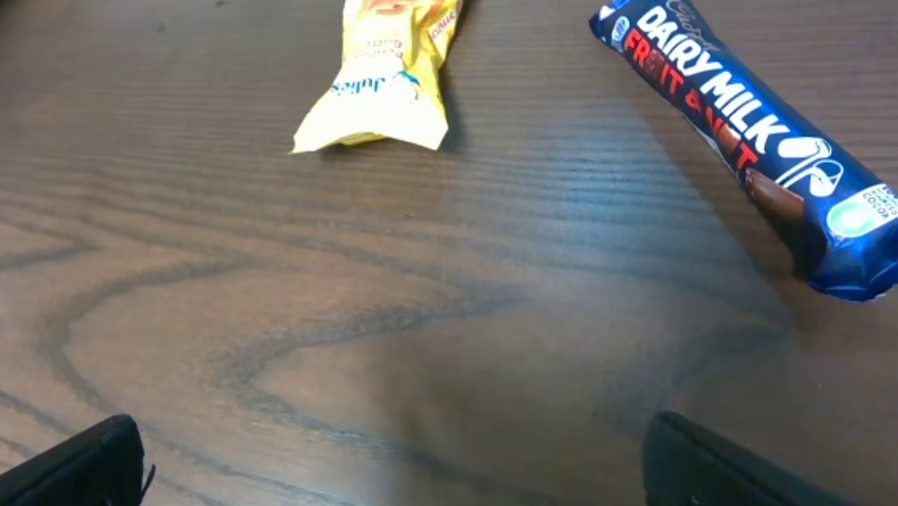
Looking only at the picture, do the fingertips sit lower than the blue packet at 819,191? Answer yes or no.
yes
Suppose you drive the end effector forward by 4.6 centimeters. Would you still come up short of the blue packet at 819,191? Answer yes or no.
yes
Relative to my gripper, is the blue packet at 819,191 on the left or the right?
right
